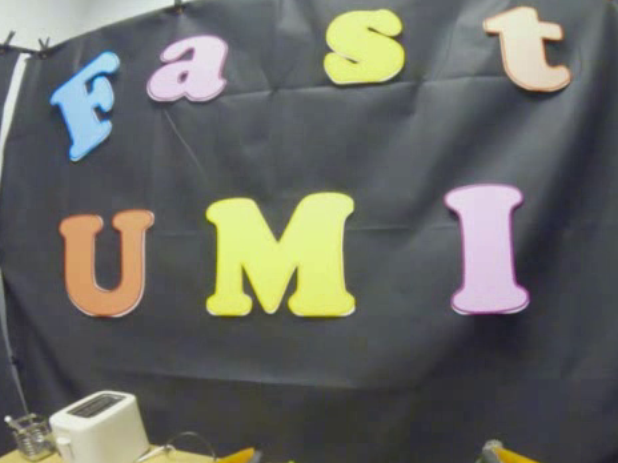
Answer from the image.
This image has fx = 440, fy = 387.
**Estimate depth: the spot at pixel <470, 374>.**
~836 millimetres.

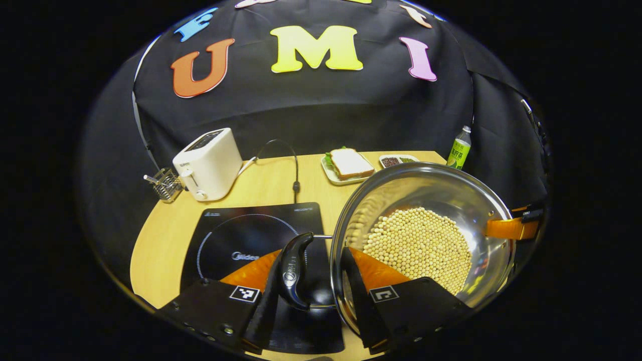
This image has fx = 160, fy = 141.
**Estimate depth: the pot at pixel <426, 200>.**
~205 millimetres.

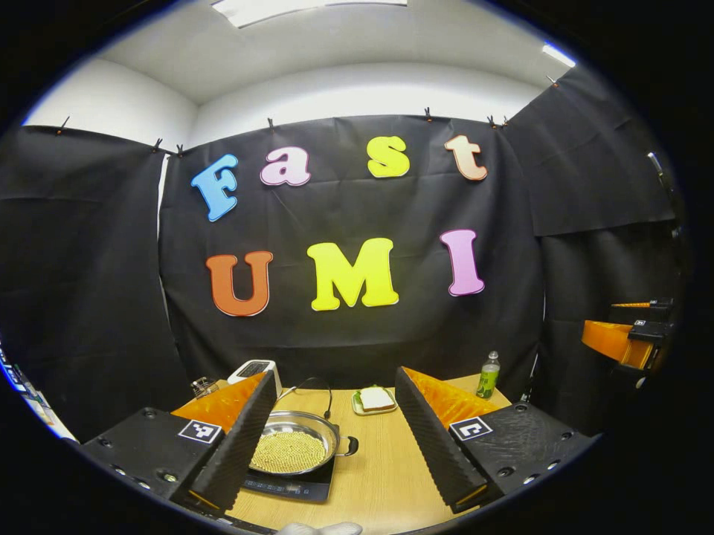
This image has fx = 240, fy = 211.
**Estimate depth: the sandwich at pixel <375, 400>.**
~657 millimetres.

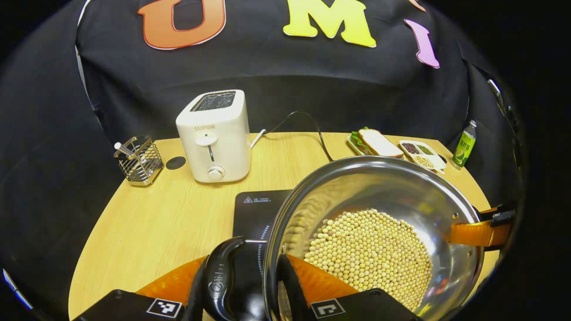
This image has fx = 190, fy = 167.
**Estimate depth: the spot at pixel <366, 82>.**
~568 millimetres.

